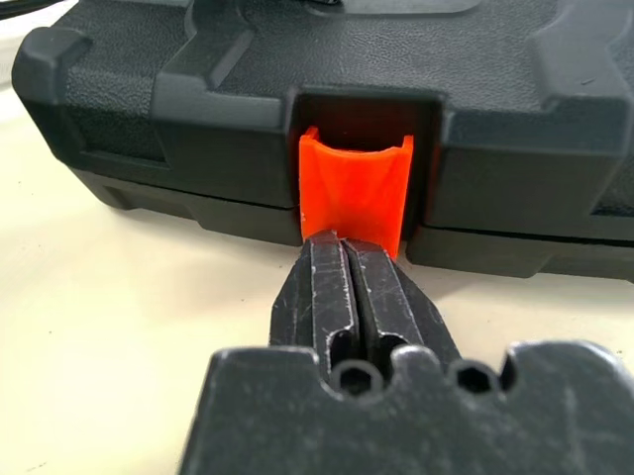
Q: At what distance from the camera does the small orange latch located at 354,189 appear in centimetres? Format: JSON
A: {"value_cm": 9.1}
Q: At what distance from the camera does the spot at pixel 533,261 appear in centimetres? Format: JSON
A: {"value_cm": 11.1}
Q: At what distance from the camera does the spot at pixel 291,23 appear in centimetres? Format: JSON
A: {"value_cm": 11.3}
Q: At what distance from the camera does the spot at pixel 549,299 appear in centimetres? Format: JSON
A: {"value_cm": 11.7}
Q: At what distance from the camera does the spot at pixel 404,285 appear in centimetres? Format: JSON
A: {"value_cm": 7.4}
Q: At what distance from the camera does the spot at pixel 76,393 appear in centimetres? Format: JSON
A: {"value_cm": 11.1}
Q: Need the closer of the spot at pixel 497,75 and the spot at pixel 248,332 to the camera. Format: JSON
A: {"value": "spot at pixel 497,75"}
